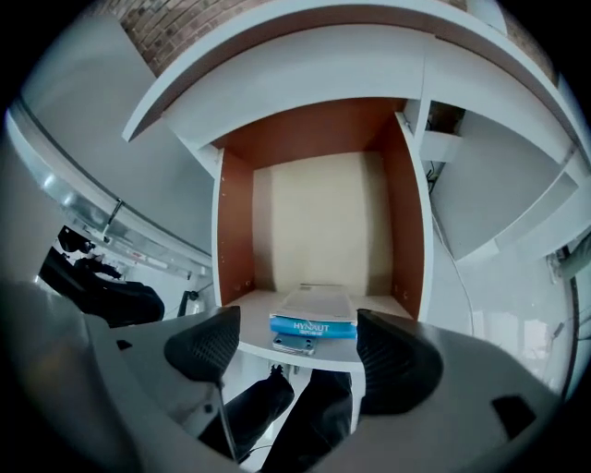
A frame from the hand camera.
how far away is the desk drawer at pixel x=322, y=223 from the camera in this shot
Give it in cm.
About 25.6 cm.
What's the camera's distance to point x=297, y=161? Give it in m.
About 0.271 m.
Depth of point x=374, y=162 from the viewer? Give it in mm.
About 233 mm.
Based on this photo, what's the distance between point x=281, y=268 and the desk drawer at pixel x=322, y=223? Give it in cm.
About 12.1 cm.
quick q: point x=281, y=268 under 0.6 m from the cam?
Yes.
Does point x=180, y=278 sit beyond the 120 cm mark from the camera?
No.
